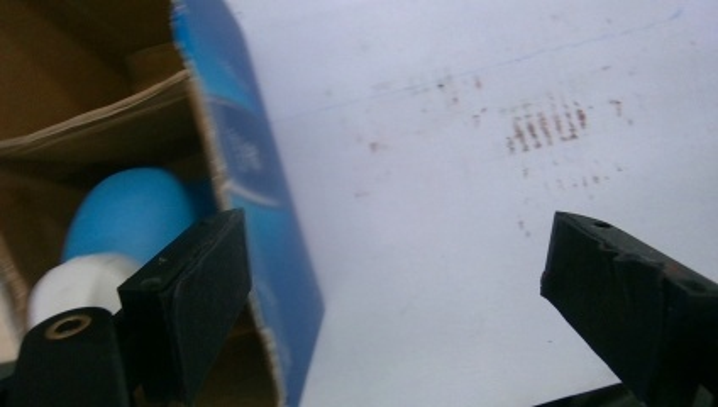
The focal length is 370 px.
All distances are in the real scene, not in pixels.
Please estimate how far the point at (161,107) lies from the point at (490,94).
10.0 inches
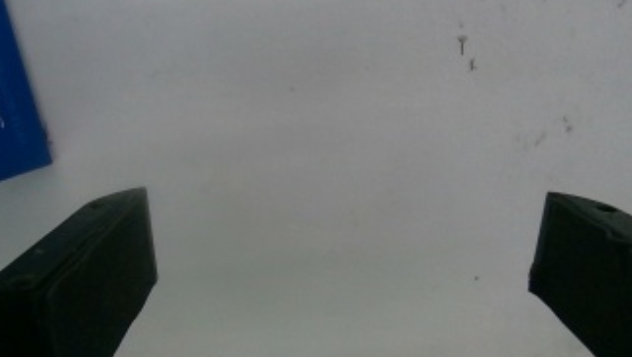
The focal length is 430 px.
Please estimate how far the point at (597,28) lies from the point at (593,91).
1.0 inches
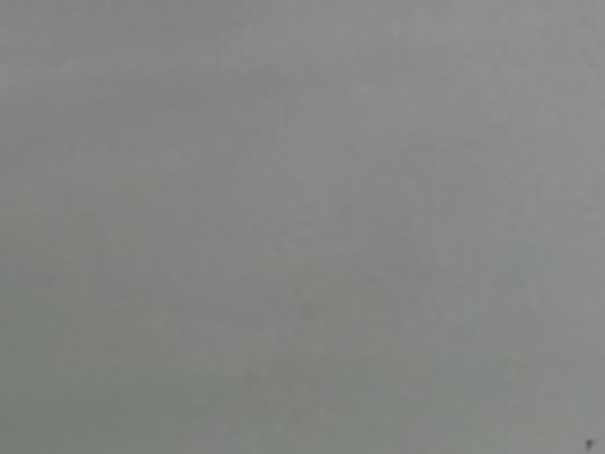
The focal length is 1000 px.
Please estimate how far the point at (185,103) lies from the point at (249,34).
0.7 inches
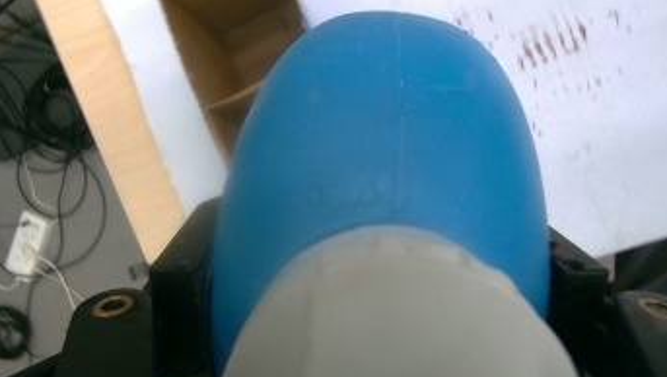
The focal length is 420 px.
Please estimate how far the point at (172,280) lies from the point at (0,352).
69.9 inches
